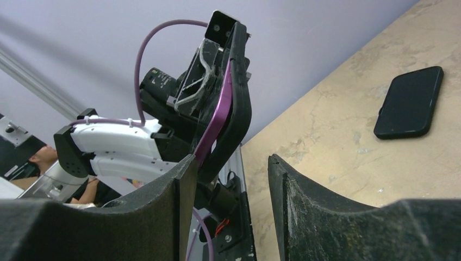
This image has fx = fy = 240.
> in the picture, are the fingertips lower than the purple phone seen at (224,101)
yes
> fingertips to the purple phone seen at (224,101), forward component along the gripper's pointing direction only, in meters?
0.015
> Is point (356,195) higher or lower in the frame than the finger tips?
lower
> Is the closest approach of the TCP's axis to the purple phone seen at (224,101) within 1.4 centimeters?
no
